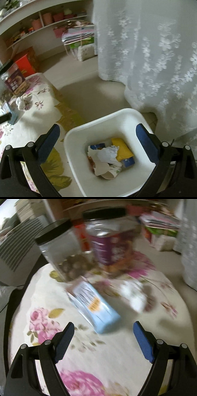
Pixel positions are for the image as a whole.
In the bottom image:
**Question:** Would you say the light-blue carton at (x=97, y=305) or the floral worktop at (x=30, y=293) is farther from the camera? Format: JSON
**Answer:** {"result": "floral worktop"}

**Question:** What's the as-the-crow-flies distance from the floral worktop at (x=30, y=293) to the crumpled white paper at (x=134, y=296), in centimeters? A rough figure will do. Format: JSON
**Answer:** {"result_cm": 36}

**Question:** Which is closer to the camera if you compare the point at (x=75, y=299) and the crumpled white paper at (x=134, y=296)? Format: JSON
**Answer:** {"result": "crumpled white paper at (x=134, y=296)"}

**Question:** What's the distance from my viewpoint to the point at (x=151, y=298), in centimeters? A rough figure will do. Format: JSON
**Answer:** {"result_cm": 18}

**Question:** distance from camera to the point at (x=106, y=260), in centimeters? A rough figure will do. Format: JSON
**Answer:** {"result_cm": 19}

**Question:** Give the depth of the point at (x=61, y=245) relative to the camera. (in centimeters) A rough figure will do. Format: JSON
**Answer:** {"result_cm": 16}

